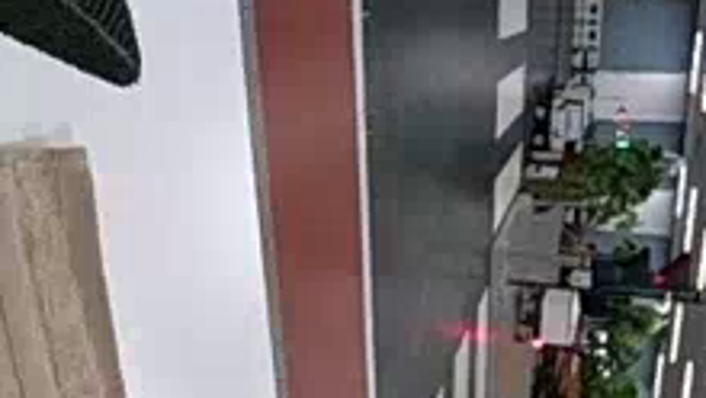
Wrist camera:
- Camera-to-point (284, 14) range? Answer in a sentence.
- I'd estimate 2.34 metres.
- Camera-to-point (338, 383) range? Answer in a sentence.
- I'd estimate 3.02 metres.
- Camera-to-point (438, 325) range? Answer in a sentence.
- I'd estimate 4.74 metres.
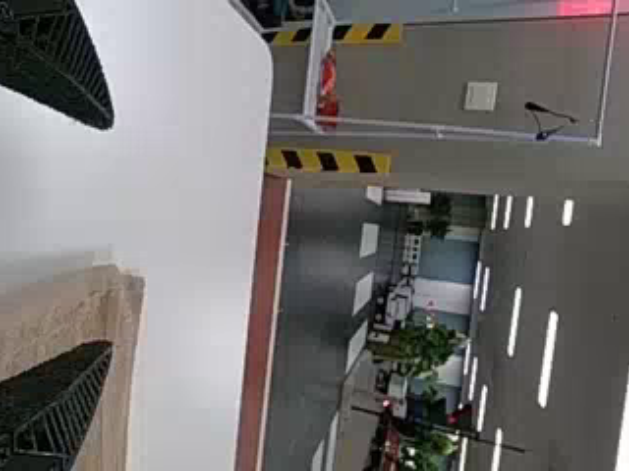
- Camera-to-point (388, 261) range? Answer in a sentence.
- I'd estimate 10.48 metres.
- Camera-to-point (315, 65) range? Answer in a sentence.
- I'd estimate 1.82 metres.
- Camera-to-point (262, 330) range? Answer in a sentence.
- I'd estimate 2.97 metres.
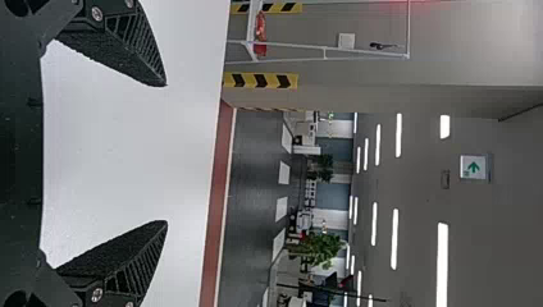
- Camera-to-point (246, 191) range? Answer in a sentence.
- I'd estimate 3.99 metres.
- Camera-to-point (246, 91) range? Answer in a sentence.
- I'd estimate 2.50 metres.
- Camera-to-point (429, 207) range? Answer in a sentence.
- I'd estimate 4.33 metres.
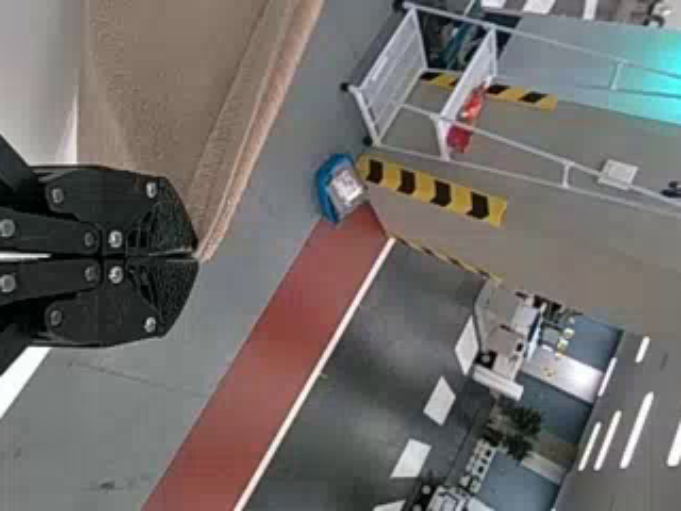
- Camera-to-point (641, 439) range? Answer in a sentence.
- I'd estimate 6.79 metres.
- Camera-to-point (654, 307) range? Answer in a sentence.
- I'd estimate 2.04 metres.
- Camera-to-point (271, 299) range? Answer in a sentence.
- I'd estimate 2.25 metres.
